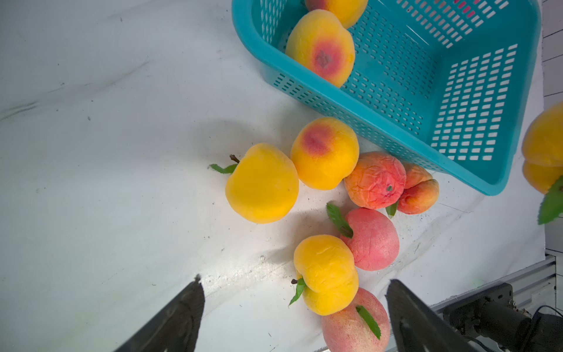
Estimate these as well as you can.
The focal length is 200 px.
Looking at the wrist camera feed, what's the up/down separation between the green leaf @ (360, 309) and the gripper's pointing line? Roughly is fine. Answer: down by 15 centimeters
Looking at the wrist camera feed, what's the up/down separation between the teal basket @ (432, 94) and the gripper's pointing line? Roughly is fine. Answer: up by 5 centimeters
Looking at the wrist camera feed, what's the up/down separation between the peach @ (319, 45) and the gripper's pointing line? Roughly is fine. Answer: up by 11 centimeters
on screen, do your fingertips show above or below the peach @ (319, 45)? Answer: below
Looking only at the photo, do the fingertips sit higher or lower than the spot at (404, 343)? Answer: higher
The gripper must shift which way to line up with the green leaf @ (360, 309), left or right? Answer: right
